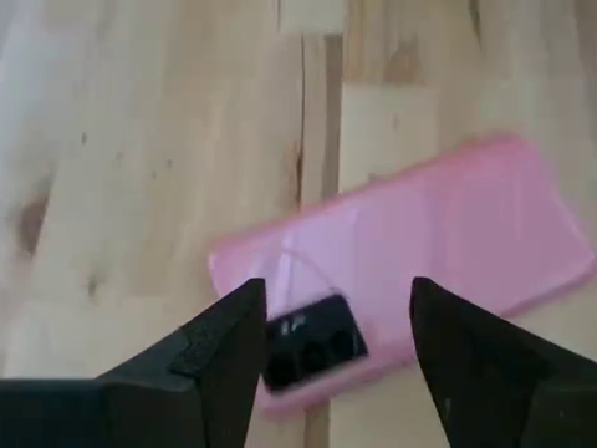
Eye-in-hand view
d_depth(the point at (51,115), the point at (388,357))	40 millimeters
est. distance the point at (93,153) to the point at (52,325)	81 millimeters
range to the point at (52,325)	170 millimeters
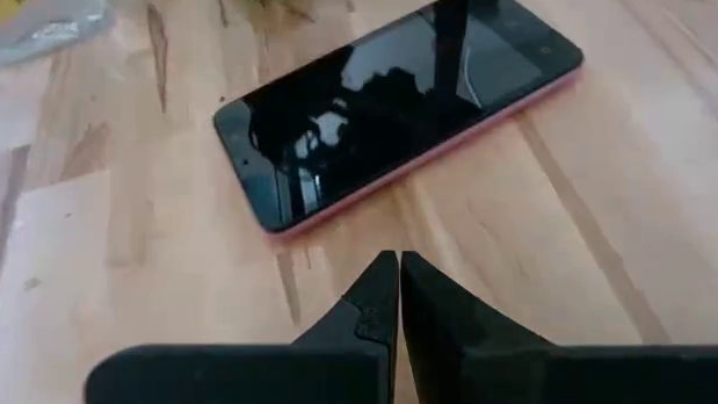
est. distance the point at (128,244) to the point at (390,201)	112 millimeters
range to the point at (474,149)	157 millimeters
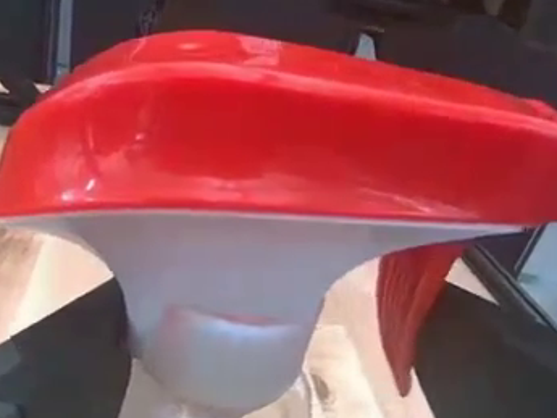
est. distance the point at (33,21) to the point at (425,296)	1403 millimeters
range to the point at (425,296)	95 millimeters
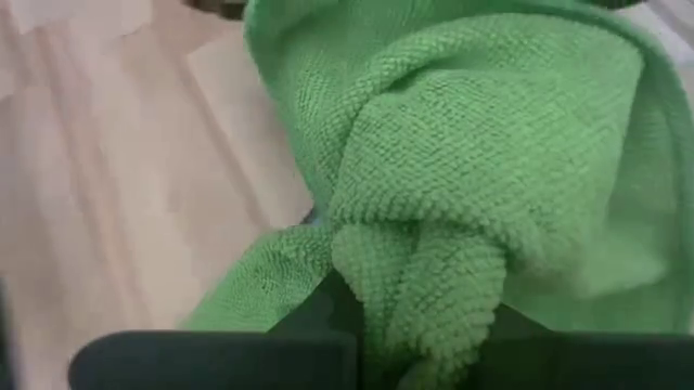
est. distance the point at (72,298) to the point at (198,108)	115 millimeters
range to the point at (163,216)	179 millimeters
